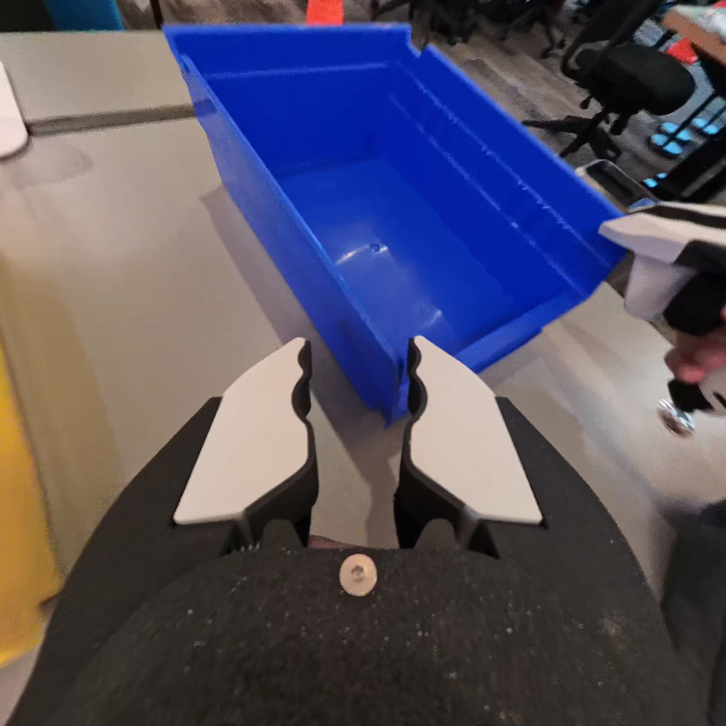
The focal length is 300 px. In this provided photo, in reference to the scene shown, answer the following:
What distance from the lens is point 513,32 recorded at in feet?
8.401

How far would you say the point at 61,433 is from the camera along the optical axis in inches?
7.15

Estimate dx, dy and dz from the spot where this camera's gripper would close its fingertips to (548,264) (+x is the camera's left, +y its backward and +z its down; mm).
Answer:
(-158, -115, -74)

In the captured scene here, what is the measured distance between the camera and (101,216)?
251 millimetres

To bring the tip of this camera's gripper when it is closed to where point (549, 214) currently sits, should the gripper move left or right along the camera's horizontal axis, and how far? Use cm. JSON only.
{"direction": "right", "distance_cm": 15.0}

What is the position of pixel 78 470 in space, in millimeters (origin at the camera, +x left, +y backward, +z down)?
(164, -176, 62)

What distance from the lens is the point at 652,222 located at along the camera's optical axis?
0.188 m

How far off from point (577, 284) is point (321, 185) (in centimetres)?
25.8

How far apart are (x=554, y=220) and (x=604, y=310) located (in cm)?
14.0

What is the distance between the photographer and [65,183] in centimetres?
25.9

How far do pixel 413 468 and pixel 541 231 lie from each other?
0.865 feet

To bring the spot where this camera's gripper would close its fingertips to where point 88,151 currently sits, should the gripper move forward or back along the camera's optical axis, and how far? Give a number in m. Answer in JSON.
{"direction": "forward", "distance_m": 0.135}

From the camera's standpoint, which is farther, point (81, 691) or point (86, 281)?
point (86, 281)

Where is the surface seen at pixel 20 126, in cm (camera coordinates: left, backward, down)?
(30.3, -27.0, -20.9)

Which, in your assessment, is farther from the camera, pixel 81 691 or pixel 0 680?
pixel 0 680

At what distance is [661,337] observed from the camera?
317 millimetres

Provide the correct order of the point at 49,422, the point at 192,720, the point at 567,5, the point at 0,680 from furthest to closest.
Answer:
the point at 567,5 → the point at 49,422 → the point at 0,680 → the point at 192,720

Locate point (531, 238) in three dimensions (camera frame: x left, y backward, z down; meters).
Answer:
(-0.144, -0.262, -0.107)

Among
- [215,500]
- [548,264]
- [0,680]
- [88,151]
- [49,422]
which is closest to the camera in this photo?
[215,500]

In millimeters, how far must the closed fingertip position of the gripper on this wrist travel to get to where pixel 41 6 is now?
1689

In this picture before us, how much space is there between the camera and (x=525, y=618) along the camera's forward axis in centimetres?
4.4

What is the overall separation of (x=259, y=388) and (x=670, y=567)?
0.310m

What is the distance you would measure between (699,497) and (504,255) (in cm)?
25.4

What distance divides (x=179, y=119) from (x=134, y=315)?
245 mm

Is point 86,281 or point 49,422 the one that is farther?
point 86,281

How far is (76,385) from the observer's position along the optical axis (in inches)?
7.65

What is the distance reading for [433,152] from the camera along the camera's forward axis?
0.302 metres
